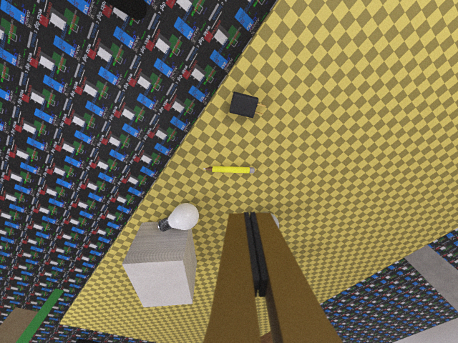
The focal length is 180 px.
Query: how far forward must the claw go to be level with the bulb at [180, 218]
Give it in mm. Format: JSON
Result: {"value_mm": 184}
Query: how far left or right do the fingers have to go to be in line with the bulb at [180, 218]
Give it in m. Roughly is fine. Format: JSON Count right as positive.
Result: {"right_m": -0.10}
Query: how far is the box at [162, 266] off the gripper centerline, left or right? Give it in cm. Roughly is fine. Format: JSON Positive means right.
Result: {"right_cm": -13}
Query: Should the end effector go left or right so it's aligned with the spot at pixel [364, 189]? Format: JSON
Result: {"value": "right"}
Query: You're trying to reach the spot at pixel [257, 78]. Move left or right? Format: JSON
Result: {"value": "right"}
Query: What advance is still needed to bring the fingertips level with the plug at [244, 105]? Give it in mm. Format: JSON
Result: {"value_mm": 222}
